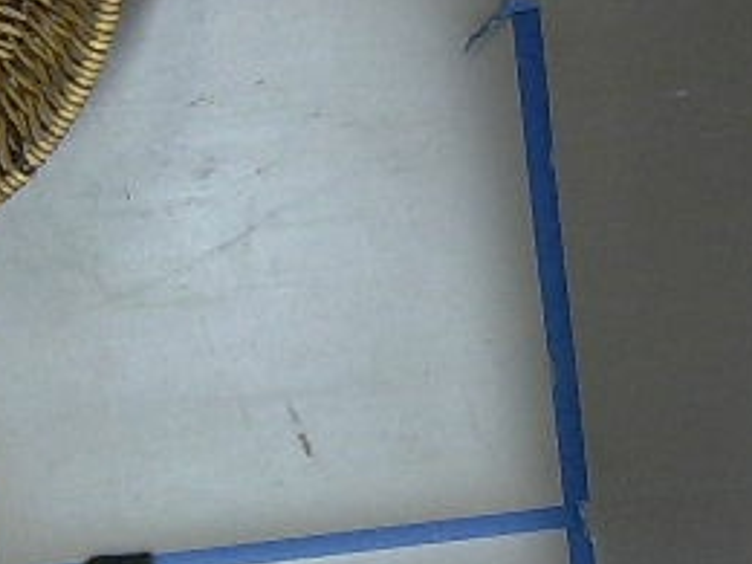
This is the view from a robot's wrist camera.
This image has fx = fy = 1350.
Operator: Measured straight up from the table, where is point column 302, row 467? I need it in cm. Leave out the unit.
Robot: 0.0
